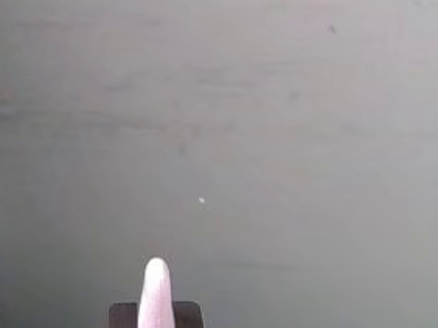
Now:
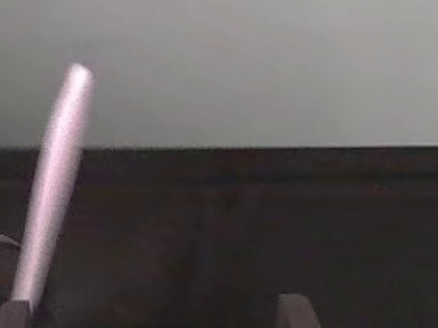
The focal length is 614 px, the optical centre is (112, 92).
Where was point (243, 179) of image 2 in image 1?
out of view
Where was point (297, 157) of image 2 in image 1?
out of view
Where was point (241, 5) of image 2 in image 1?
[417, 255]
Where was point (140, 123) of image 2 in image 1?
out of view
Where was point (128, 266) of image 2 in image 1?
out of view
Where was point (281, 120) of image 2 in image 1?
out of view
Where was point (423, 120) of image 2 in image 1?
out of view
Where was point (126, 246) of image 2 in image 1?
out of view
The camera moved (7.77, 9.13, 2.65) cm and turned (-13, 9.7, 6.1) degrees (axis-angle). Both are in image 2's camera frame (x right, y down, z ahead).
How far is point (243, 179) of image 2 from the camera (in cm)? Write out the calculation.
In image 1: out of view, so can't triangulate
Estimated depth ~ 42.8 cm
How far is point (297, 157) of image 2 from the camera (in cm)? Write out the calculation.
In image 1: out of view, so can't triangulate
Estimated depth ~ 43.4 cm
